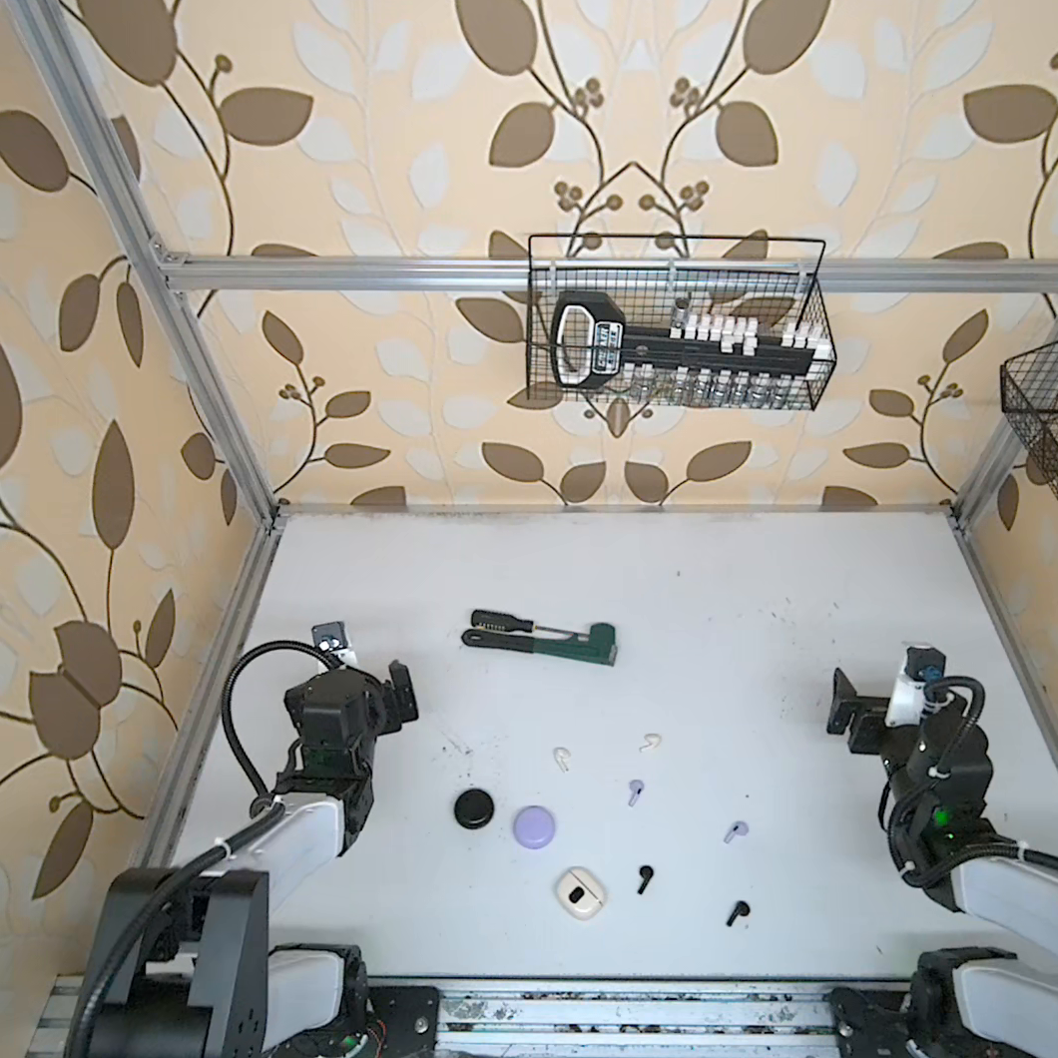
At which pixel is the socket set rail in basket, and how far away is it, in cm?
(698, 354), 84.6 cm
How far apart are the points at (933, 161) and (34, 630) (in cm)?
110.6
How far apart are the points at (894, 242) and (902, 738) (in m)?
0.605
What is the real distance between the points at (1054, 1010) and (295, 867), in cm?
56.8
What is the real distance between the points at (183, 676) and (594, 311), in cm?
70.5
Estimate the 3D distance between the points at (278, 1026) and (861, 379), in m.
1.029
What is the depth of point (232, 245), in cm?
92.8
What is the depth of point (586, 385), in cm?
89.6
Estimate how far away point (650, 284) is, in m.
0.928
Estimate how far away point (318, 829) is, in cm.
60.8
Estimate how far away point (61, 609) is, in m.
0.793
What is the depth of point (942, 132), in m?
0.819
